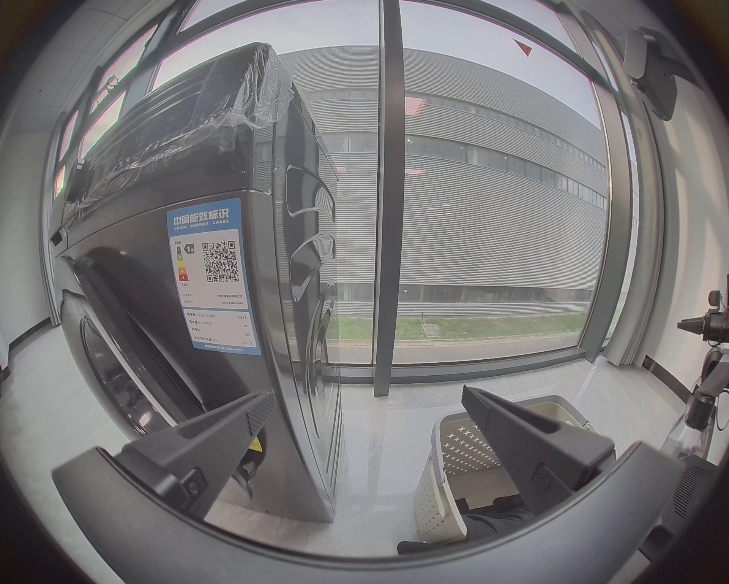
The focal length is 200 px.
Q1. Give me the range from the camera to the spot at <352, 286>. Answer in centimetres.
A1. ~80.5cm

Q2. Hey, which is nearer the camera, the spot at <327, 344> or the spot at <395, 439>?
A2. The spot at <327, 344>

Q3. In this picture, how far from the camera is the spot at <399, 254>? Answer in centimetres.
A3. ~62.0cm

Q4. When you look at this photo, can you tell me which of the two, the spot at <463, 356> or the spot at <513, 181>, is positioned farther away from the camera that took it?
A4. The spot at <463, 356>

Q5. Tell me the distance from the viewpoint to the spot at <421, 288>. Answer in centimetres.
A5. ~82.3cm

